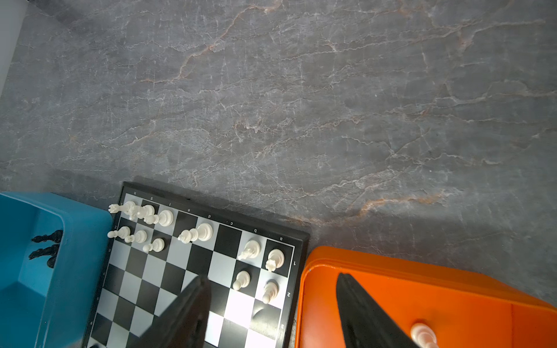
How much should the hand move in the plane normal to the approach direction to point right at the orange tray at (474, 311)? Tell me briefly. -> Go 189 mm right and 100 mm down.
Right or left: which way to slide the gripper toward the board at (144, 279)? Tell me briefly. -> I'm going with left.
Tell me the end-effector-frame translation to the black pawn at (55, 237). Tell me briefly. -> You'd move 354 mm left, 145 mm down and 183 mm forward.
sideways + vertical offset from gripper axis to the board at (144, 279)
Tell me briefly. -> Shift 169 mm left and 149 mm down.
